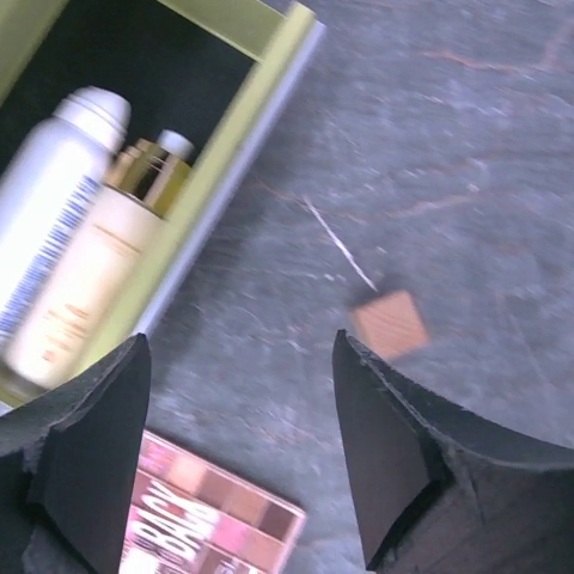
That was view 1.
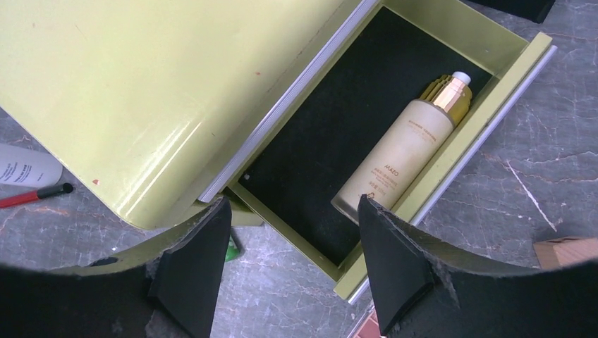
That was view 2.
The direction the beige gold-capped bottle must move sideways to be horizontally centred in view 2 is left.
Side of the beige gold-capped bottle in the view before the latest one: left.
